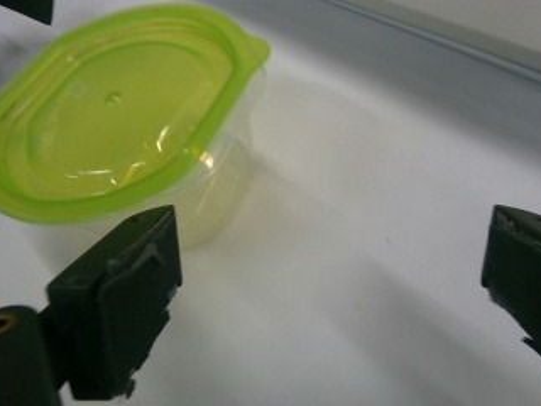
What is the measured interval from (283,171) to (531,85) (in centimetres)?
12.8

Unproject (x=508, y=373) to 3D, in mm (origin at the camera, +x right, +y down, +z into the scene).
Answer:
(80, 58, 117)

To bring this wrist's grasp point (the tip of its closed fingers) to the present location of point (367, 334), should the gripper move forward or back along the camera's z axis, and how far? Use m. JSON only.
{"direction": "forward", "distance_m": 0.024}

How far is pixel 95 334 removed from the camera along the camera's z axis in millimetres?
64

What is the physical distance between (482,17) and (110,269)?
0.668ft

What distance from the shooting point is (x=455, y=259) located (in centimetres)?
13.9

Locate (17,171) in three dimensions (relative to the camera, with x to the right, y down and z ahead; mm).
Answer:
(-89, -11, 137)

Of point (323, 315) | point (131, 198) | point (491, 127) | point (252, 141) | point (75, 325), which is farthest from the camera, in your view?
point (252, 141)

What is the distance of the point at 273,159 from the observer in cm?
18.7

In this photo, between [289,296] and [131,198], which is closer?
[131,198]

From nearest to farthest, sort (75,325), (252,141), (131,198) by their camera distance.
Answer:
(75,325), (131,198), (252,141)

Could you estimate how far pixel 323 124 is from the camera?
189 millimetres

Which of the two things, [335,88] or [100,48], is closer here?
[100,48]

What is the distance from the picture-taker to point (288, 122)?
0.642 feet

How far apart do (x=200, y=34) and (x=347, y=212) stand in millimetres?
97

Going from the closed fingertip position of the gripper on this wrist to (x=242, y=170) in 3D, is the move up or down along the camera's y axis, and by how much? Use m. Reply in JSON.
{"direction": "up", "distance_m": 0.023}

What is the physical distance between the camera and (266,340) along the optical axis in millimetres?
144

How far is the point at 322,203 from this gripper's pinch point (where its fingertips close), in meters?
0.06

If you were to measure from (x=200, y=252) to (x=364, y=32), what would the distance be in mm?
158

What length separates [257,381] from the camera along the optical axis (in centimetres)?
13.8

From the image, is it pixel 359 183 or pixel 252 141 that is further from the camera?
pixel 252 141

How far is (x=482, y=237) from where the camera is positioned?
140 mm

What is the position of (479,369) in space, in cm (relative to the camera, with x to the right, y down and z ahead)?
(7.2, 5.7, 12.0)

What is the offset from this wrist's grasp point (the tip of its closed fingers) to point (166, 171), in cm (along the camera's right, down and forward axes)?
(-5.0, -1.6, 0.6)

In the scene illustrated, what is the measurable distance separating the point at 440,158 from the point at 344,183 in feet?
0.15

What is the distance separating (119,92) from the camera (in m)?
0.15

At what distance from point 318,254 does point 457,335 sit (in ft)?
0.20
